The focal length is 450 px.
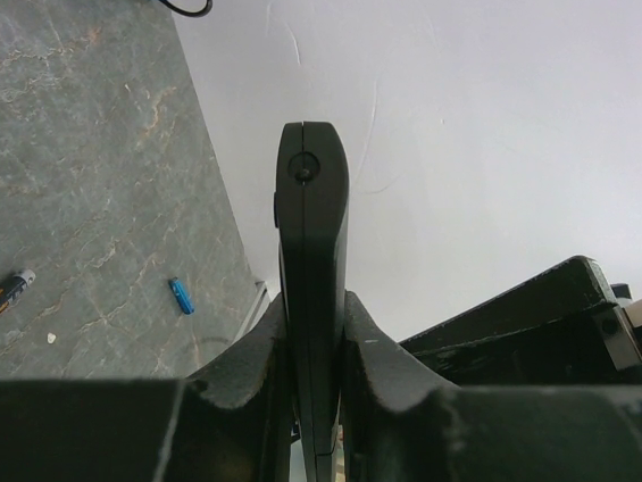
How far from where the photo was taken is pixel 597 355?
0.530ft

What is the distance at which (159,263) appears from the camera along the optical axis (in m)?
0.441

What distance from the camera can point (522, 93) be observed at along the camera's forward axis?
0.704 m

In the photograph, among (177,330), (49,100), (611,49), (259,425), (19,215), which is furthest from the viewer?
(611,49)

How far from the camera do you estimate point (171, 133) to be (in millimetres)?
546

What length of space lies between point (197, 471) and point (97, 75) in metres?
0.448

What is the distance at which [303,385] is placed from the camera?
0.350 ft

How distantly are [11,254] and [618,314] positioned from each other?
311 millimetres

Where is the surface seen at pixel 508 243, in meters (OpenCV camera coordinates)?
(0.326, 0.005, 0.770)

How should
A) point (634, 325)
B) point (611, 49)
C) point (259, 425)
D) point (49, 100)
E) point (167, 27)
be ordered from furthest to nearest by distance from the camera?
point (611, 49) > point (167, 27) > point (49, 100) > point (634, 325) > point (259, 425)

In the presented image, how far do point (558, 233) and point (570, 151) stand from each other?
0.139 metres

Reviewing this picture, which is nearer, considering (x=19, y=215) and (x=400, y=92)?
(x=19, y=215)

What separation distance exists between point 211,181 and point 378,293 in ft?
1.168

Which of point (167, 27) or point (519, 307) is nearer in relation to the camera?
point (519, 307)

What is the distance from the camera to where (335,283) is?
0.273 ft

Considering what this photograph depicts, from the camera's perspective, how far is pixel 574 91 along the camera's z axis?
699 mm

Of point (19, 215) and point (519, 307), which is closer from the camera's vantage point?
point (519, 307)

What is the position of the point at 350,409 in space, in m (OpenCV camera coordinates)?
(0.006, 0.035, 0.092)

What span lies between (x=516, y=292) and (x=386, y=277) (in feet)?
2.042

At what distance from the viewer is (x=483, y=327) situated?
17.8cm

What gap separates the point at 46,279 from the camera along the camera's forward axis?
28.6 cm

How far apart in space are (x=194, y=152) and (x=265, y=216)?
0.601ft

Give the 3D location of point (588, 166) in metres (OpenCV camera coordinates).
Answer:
(0.441, -0.123, 0.727)
